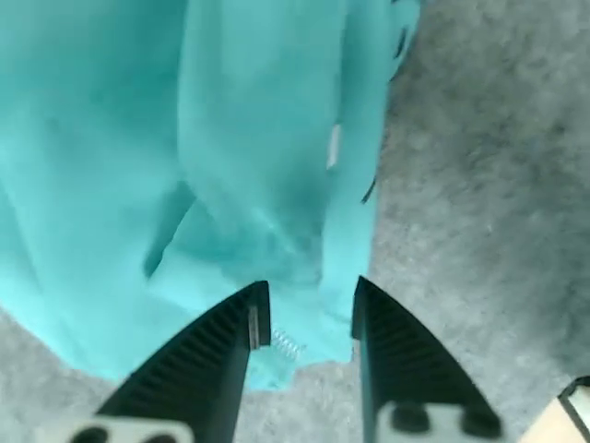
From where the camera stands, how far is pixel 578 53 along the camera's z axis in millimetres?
147

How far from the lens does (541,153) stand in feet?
0.56

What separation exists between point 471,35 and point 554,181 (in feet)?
0.25

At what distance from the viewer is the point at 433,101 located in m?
0.15

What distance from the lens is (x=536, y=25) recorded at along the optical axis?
14.1cm

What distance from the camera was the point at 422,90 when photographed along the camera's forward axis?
0.495ft

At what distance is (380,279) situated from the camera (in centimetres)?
19.5

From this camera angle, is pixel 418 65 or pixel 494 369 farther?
pixel 494 369

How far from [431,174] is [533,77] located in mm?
48

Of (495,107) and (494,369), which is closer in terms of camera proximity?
(495,107)

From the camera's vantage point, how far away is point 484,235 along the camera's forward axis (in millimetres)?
188

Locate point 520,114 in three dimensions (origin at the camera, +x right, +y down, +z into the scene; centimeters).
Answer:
(8.8, -3.9, 15.9)

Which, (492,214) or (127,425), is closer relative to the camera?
(127,425)

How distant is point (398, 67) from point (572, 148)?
0.08 meters

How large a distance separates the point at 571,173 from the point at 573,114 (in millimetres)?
27

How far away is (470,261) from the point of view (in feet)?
0.64

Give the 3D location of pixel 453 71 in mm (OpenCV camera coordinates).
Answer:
(58, -51, 148)
